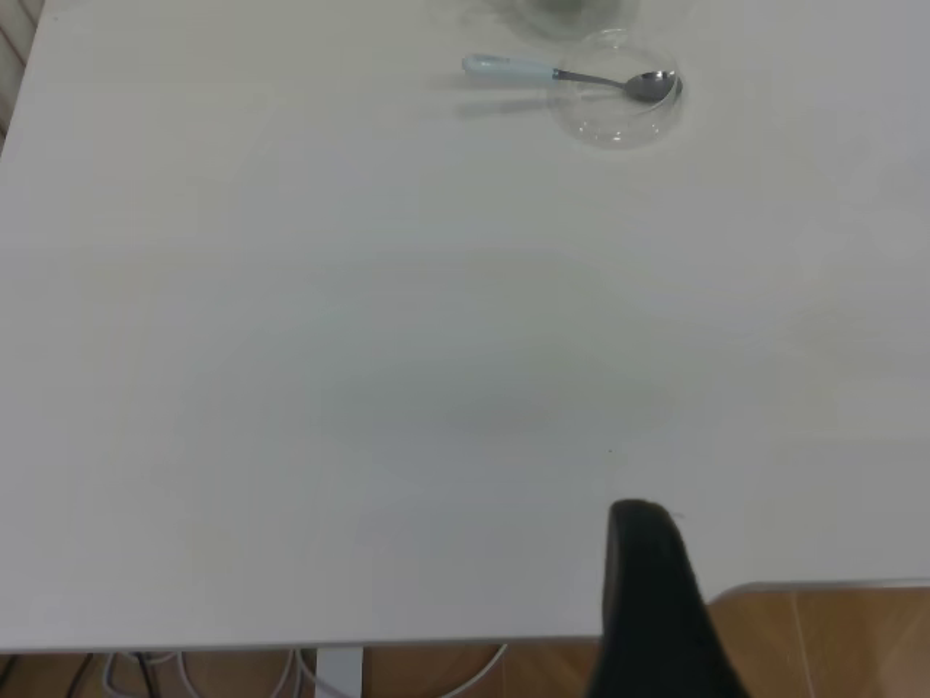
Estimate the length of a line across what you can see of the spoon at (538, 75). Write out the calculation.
Physical size ~ 13.6 cm
Endpoints: (464, 69), (673, 87)
Size in pixels = sqrt((673 - 464)**2 + (87 - 69)**2) = 210 px
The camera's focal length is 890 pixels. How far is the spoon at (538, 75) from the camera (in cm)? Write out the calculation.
Depth = focal length * physical size / size in pixels = 890 * 13.6 / 210 = 57.6 cm
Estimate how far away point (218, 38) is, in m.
0.609
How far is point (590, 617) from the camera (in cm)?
43.5
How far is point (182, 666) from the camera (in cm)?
134.5
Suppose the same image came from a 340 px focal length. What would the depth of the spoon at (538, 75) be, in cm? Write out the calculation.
Depth = focal length * physical size / size in pixels = 340 * 13.6 / 210 = 22.0 cm
